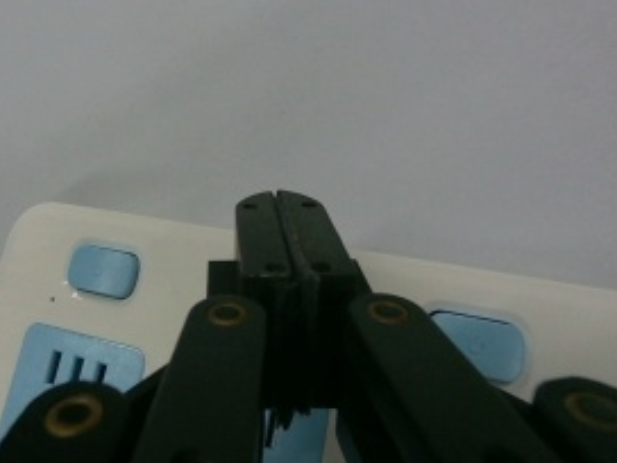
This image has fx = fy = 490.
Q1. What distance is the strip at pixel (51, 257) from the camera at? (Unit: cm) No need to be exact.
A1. I'd estimate 13 cm.

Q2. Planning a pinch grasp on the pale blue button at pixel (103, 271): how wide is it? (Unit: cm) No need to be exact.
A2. 1 cm or so.

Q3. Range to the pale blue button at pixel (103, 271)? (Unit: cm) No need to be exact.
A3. Depth: 12 cm.

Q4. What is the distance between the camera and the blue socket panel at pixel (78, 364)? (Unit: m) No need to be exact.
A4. It's roughly 0.12 m from the lens.

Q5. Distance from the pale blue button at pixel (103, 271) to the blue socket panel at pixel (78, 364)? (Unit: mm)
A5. roughly 23 mm

